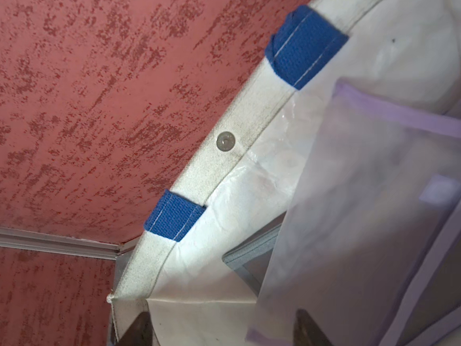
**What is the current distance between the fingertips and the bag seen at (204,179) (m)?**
0.119

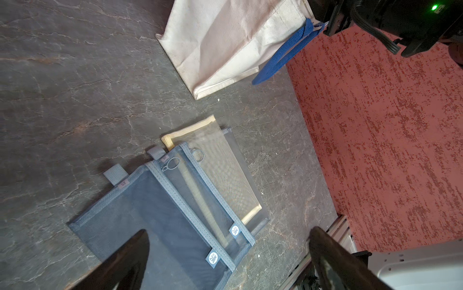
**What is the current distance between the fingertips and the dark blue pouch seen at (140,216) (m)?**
0.202

